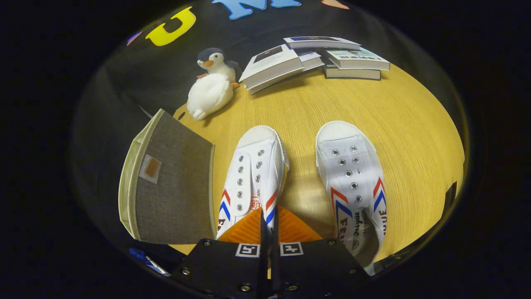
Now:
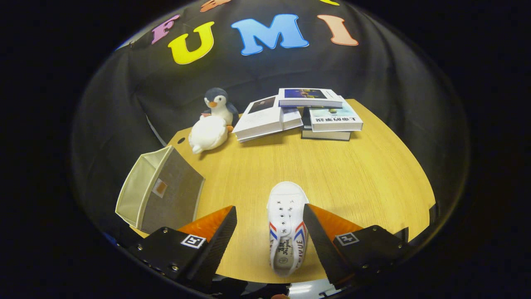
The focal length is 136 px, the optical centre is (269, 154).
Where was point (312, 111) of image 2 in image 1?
[330, 51]
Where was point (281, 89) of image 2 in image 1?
[286, 38]
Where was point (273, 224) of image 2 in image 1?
[338, 191]
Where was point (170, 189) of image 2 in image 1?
[166, 168]
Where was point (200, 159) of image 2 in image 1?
[205, 126]
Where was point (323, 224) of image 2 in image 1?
on the gripper
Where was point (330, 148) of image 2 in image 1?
[365, 86]
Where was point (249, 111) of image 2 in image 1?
[255, 61]
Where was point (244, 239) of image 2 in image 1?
hidden
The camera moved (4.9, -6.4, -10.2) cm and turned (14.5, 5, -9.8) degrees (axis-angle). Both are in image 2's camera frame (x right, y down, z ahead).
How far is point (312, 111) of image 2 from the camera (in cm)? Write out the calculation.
Same point in image 1: (330, 51)
Lens distortion: too large to triangulate
Depth by eye ≈ 44.4 cm
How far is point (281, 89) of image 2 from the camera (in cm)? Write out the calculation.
Same point in image 1: (286, 38)
Lens distortion: too large to triangulate
Depth by eye ≈ 54.4 cm
